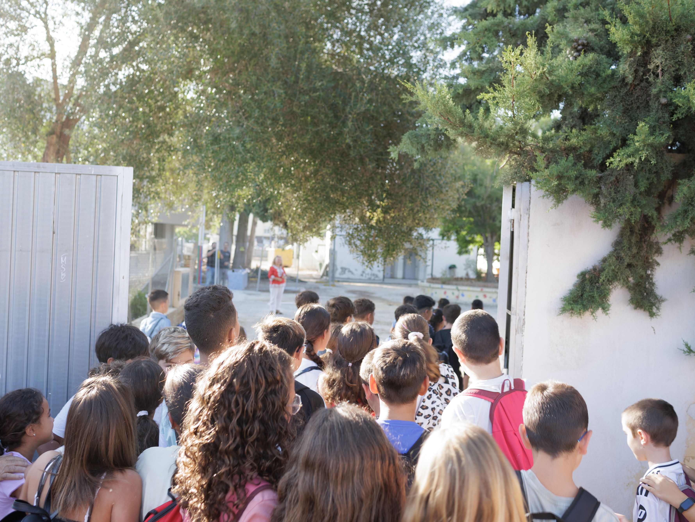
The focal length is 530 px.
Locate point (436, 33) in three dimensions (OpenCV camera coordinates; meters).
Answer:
(1.14, -2.91, 6.89)

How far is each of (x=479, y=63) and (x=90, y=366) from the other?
4.41 meters

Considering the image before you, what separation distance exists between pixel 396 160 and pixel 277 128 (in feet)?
5.16

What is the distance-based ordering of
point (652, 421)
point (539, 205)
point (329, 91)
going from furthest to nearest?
point (329, 91) > point (539, 205) > point (652, 421)

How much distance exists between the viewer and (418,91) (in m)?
3.64

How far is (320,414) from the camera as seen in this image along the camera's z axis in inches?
66.3

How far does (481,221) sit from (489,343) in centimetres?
2344

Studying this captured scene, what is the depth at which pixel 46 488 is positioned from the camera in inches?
85.3

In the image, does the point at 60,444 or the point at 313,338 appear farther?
the point at 313,338

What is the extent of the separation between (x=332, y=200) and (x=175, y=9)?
307 centimetres

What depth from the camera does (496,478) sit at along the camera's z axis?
1.46 metres

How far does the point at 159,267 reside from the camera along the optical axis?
11.4 metres

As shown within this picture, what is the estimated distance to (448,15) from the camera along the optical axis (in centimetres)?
651

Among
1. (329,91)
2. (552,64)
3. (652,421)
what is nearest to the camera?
(652,421)

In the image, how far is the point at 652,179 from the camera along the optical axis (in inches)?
154

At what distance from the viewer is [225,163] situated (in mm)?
6492

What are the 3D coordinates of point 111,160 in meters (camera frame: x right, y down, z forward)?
(-3.41, -1.45, 7.60)

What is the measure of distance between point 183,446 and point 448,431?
992 millimetres

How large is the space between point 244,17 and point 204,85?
3.80 ft

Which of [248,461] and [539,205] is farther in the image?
[539,205]

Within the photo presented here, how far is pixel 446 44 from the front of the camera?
19.1 feet

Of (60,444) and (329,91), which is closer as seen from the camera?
(60,444)

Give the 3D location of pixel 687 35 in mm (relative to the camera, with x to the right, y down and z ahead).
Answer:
(2160, -1435, 3464)
